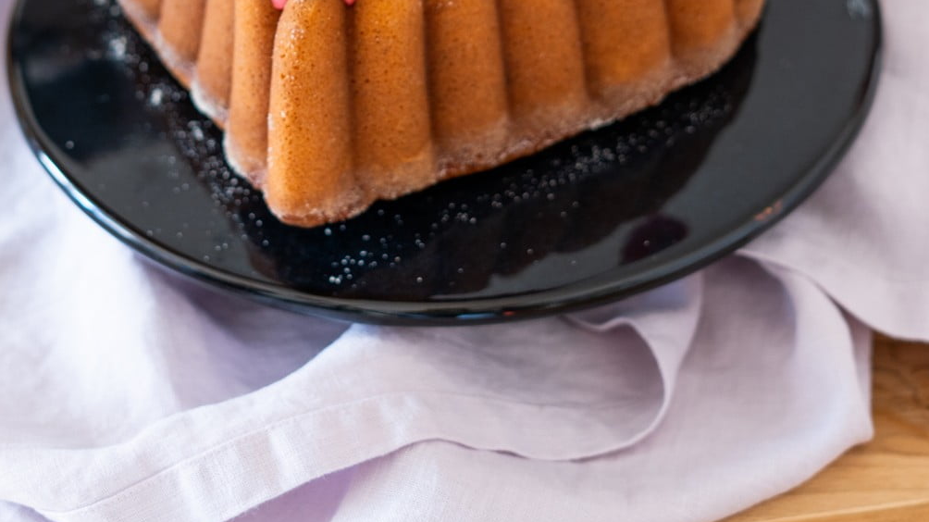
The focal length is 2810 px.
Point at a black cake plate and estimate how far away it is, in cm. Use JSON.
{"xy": [467, 219], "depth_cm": 89.5}
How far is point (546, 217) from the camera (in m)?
0.895
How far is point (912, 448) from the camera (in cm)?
89.2
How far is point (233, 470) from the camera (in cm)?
85.0
